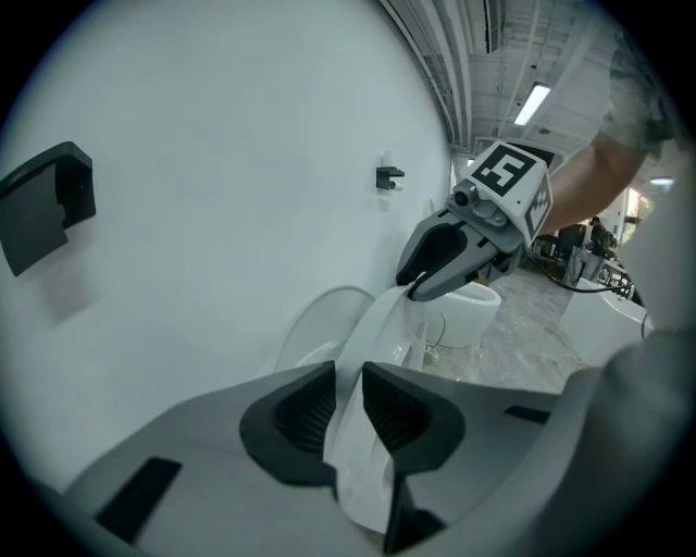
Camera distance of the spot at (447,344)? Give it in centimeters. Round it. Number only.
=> 110
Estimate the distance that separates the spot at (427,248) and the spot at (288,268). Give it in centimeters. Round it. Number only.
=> 43
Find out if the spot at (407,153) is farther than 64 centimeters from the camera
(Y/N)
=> Y
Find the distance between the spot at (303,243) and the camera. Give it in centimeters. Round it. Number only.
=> 54
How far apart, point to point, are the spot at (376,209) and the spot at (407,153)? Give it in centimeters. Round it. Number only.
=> 70
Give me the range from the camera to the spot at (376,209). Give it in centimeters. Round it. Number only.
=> 87
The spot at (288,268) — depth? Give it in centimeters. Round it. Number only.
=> 52
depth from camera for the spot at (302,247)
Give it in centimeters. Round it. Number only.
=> 54
